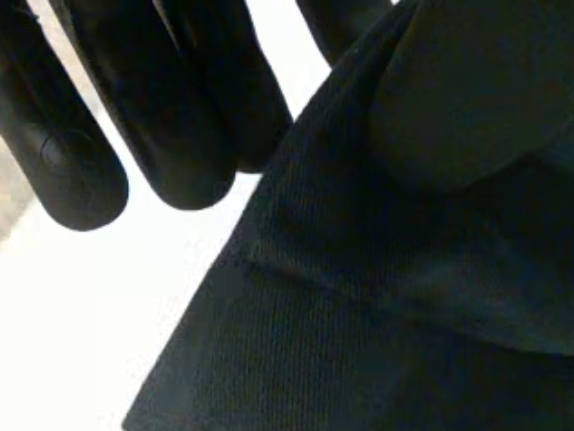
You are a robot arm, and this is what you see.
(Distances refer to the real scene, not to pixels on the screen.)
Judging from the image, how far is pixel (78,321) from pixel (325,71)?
10.3 inches
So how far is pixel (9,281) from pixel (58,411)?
9.3 inches
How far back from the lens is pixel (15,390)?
20.6 inches
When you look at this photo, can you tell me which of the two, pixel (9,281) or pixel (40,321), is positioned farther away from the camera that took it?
pixel (9,281)
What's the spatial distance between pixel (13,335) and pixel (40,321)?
1.4 inches
